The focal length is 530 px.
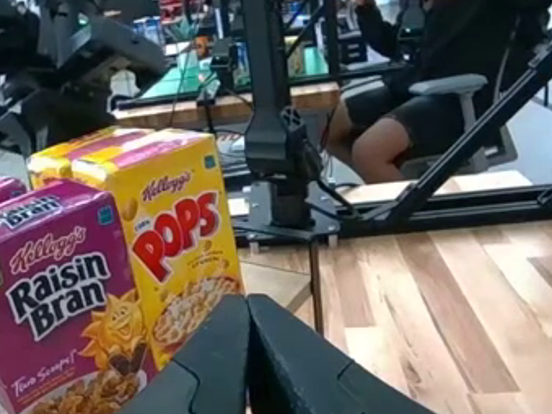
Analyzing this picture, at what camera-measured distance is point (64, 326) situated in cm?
22.3

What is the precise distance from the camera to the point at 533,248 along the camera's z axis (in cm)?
68.5

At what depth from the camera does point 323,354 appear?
78 millimetres

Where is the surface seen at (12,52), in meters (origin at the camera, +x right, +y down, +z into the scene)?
(-0.174, -0.102, 0.332)

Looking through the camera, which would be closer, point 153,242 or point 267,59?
point 153,242

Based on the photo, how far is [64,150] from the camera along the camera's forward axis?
0.981 ft

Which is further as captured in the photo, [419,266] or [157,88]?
[157,88]

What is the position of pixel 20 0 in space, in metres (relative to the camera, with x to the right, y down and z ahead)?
(-0.173, -0.140, 0.341)

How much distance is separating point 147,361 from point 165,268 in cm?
5.2

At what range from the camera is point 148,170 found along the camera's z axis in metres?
0.270

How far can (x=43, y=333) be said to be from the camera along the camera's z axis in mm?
216

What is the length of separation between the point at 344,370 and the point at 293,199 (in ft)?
2.171

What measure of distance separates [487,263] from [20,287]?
0.580 meters

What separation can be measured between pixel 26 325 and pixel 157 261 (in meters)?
0.086

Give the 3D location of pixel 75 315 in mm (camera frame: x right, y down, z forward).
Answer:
(-90, 49, 226)

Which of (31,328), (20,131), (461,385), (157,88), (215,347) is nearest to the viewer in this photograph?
(215,347)

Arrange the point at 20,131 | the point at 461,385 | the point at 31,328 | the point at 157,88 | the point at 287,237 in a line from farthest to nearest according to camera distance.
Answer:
1. the point at 157,88
2. the point at 287,237
3. the point at 461,385
4. the point at 20,131
5. the point at 31,328

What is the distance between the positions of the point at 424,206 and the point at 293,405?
0.742m

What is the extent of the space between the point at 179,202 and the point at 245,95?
59.35 inches

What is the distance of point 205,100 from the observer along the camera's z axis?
68.14 inches

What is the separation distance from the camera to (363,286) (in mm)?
641

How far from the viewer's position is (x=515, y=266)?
0.650 metres

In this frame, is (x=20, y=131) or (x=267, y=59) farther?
(x=267, y=59)
